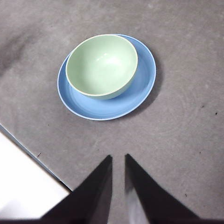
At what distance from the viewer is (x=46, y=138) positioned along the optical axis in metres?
0.41

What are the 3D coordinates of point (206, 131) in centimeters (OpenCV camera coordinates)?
(16.1, 3.2, 35.6)

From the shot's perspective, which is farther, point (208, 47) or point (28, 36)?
point (28, 36)

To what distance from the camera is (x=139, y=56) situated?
43.5 cm

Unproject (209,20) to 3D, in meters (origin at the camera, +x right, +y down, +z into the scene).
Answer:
(0.209, -0.195, 0.446)

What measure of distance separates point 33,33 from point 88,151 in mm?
351

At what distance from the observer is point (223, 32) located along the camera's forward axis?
1.401 ft

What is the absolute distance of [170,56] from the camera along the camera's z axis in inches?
16.97

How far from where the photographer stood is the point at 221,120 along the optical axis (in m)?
0.36

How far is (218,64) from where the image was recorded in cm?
40.1

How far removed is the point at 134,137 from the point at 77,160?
111 mm

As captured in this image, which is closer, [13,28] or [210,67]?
[210,67]

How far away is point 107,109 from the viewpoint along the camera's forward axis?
0.40 meters

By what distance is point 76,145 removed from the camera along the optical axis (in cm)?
39.6

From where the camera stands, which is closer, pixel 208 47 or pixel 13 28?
pixel 208 47

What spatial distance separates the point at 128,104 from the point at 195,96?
0.411 ft

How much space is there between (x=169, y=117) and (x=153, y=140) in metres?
0.05

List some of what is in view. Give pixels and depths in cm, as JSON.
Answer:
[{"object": "plate", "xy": [144, 79], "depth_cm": 41.1}, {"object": "bowl", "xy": [102, 65], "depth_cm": 44.2}]
